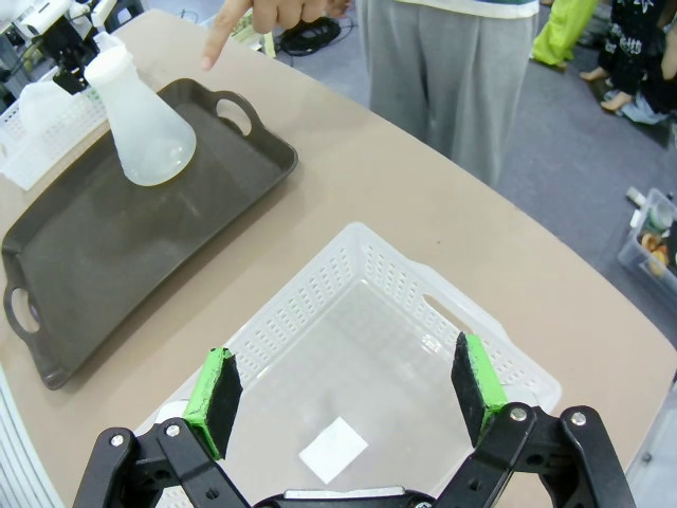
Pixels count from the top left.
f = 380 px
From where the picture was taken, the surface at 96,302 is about 38.0 centimetres away.
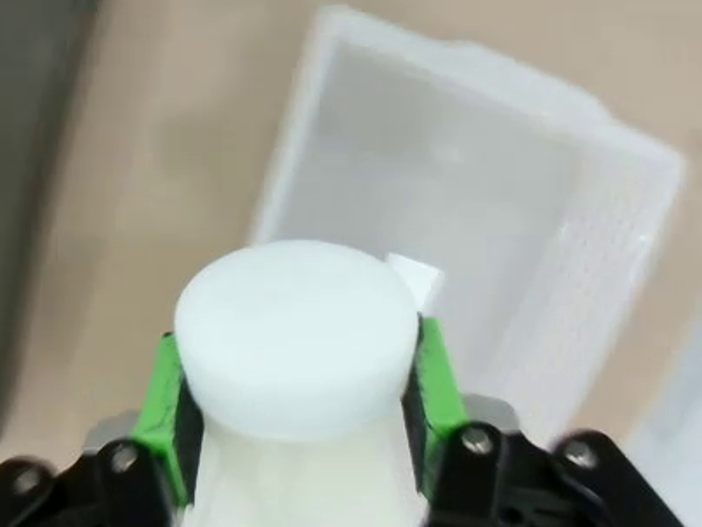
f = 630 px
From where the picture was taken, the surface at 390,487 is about 13.7 centimetres away.
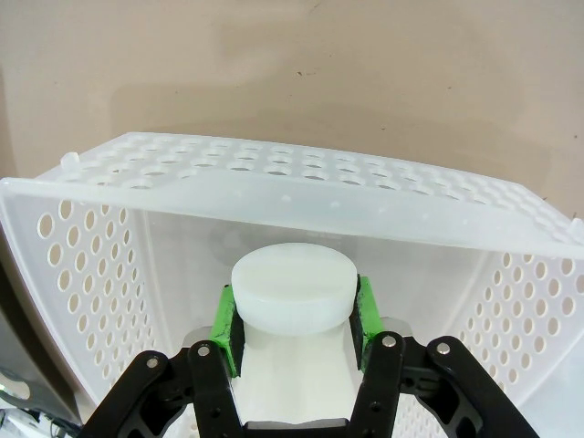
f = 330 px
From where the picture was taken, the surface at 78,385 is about 27.9 centimetres away.
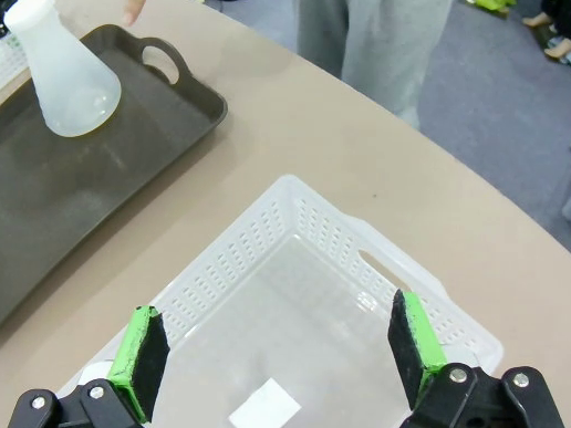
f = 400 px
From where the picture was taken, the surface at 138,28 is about 52.4 centimetres away.
